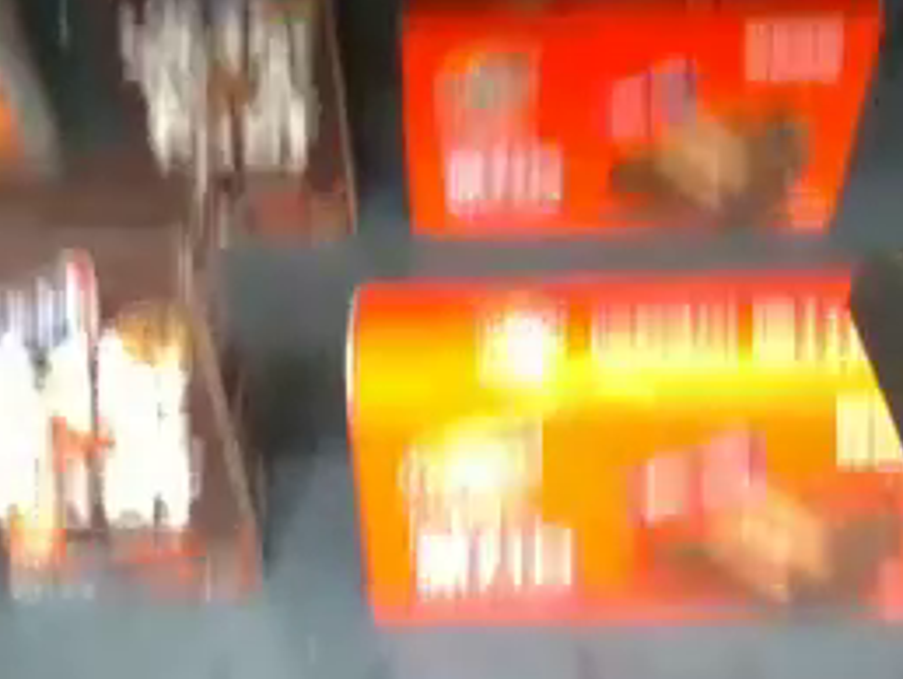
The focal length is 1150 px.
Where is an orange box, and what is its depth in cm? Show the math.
Location: (624, 103)
Edges: (404, 103), (862, 103)
Size in pixels = 862 - 404 = 458 px
Real size ≈ 17.3 cm
Depth = focal length × real size / size in pixels = 1150 × 17.3 / 458 = 43.4 cm
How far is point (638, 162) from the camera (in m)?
0.456
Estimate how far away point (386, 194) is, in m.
0.506
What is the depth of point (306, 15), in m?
0.426
